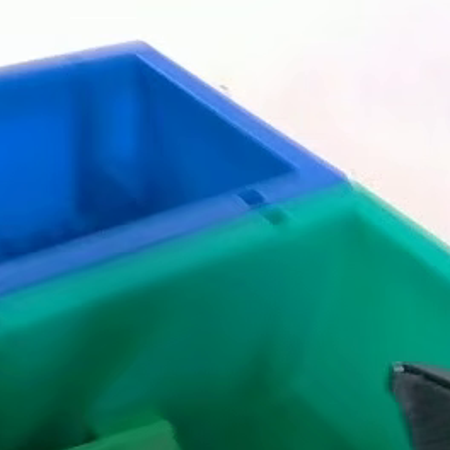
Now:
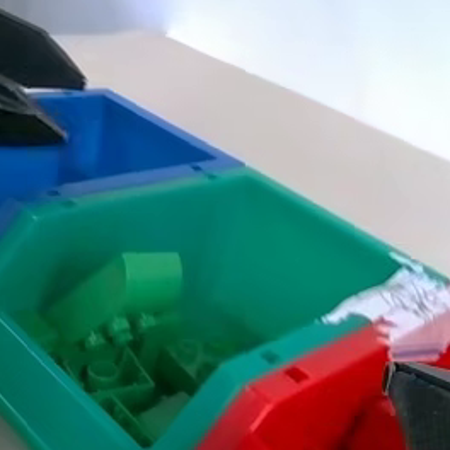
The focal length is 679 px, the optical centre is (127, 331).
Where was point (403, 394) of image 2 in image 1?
on the gripper
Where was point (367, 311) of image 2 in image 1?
out of view
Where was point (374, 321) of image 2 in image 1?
out of view
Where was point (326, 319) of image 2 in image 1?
out of view
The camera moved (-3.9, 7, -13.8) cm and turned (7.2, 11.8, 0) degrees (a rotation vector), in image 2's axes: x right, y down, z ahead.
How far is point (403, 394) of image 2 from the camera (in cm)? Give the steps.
In image 1: it moves with the camera, so can't triangulate
Depth by eye ≈ 9.9 cm
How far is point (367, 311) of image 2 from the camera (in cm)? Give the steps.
In image 1: out of view, so can't triangulate
Depth by eye ≈ 26.7 cm
